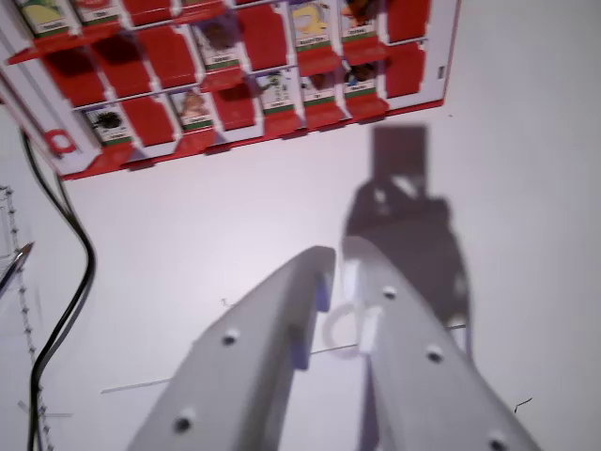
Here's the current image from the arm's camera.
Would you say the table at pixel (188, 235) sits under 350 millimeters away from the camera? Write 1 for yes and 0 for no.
1
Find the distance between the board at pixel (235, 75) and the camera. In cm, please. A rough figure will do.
around 22 centimeters
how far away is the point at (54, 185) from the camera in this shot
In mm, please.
around 270 millimeters
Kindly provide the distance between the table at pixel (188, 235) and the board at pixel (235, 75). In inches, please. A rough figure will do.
around 5 inches
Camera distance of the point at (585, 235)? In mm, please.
around 262 millimeters
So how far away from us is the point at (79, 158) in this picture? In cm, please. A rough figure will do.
around 25 centimeters
